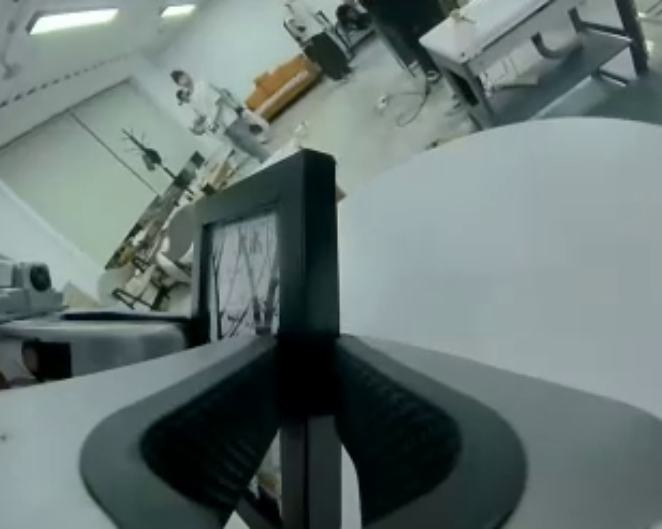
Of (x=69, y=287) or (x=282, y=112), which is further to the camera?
(x=282, y=112)

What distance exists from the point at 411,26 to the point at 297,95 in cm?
495.4

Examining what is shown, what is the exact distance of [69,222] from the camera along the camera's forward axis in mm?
3257

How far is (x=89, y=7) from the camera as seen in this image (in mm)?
1908

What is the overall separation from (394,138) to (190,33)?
4.845 metres

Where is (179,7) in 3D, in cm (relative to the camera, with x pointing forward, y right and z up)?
(354.8, -231.2, 376.8)

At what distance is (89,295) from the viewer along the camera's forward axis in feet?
10.053

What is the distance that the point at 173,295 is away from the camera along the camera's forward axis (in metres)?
3.688

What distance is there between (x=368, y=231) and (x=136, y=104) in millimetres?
6232

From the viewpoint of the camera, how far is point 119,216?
3.939 m

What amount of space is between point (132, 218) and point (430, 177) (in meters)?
4.839

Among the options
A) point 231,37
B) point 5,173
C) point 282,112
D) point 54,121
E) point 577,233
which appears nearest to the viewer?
point 577,233

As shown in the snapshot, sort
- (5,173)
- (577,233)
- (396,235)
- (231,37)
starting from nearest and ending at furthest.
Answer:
(577,233)
(396,235)
(5,173)
(231,37)

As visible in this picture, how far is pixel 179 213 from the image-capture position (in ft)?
7.227

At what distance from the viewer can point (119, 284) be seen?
324.6 cm

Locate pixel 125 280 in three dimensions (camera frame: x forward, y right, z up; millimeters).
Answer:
(3328, -2287, -278)

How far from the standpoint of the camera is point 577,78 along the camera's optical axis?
895 mm

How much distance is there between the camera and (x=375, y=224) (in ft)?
1.079

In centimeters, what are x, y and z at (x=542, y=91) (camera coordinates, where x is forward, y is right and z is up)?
(97.4, 80.6, 59.0)

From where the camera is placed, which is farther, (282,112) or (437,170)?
(282,112)

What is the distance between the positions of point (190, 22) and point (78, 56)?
2.332m

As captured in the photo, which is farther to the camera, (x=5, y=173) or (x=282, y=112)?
(x=282, y=112)

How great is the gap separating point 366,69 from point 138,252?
13.090ft
